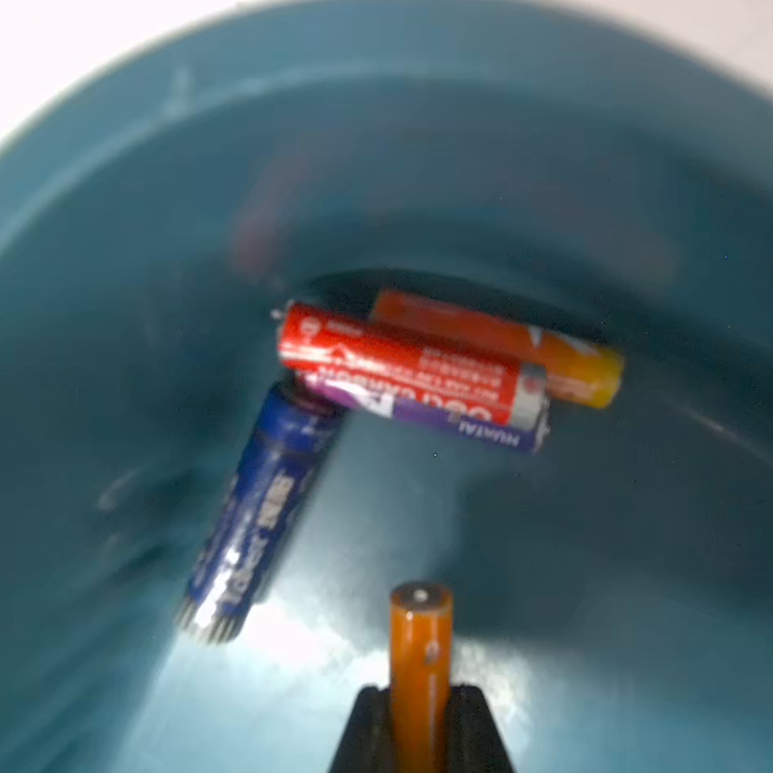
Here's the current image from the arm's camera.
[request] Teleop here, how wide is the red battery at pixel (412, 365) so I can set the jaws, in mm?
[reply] Around 10 mm
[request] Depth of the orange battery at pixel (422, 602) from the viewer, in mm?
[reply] Around 88 mm
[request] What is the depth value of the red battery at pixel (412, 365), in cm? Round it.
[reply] Around 9 cm
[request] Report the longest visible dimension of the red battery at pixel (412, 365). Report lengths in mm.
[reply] Around 44 mm
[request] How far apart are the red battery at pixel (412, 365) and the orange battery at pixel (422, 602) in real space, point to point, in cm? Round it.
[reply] Around 4 cm
